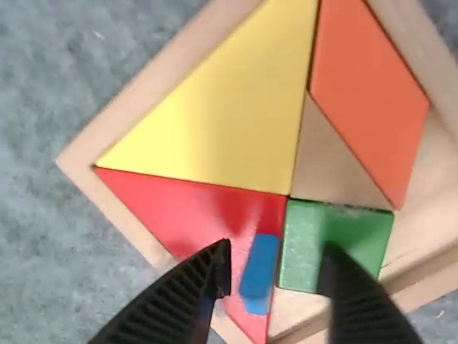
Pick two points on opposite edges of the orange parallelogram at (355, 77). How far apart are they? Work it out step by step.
Actual size ≈ 5.1 cm
Endpoints: (317, 19), (412, 164)
Size in pixels = √((412 − 317)² + (164 − 19)²) = 173 px
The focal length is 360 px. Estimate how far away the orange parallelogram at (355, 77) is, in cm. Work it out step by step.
Depth = focal length × actual size ÷ size in pixels = 360 × 5.1 ÷ 173 = 10.6 cm
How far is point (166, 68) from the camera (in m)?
0.11
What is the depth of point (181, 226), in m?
0.13
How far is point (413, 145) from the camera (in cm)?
11.1
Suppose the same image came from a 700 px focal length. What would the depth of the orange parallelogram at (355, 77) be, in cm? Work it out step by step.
Depth = focal length × actual size ÷ size in pixels = 700 × 5.1 ÷ 173 = 20.6 cm
